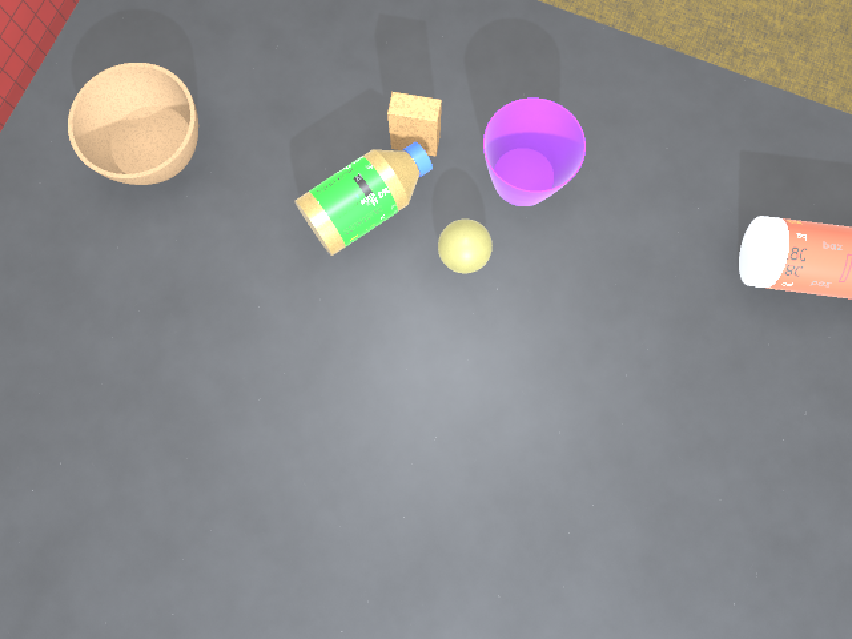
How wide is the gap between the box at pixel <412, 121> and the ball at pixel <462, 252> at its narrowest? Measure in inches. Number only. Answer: 3.1
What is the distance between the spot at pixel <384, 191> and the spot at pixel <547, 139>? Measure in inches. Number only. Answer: 6.6
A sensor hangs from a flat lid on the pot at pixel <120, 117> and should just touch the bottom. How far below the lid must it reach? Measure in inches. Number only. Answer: 1.8
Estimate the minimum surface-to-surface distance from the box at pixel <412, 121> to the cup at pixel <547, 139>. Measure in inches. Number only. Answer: 1.7
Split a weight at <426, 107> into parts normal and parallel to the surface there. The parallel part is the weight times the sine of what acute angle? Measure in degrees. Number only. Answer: 0
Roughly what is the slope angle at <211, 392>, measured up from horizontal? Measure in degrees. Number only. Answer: 0
